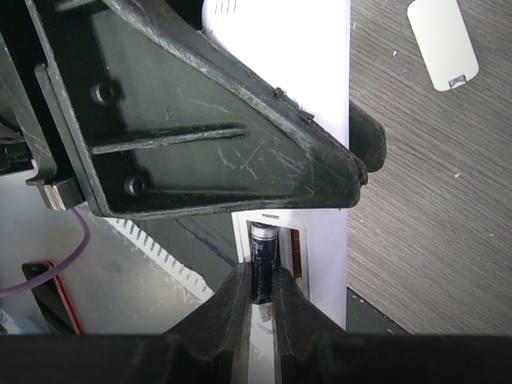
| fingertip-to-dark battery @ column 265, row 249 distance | 1.6 centimeters. |
